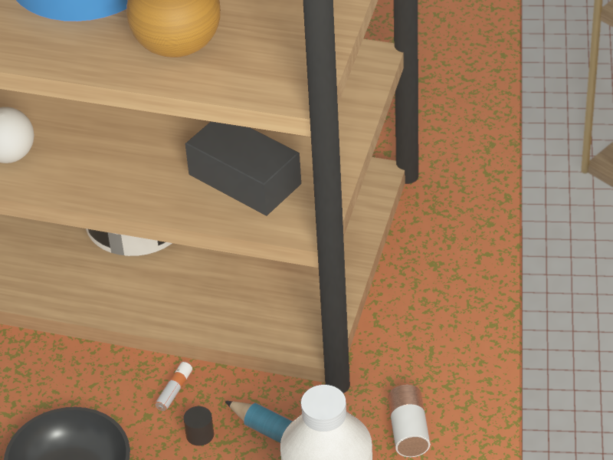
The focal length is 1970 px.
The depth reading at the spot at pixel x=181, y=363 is 1.5 metres.
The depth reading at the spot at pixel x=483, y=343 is 1.6 metres.
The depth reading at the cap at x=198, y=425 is 1.5 metres.
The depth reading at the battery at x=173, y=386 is 1.5 metres.
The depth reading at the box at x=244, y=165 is 1.5 metres.
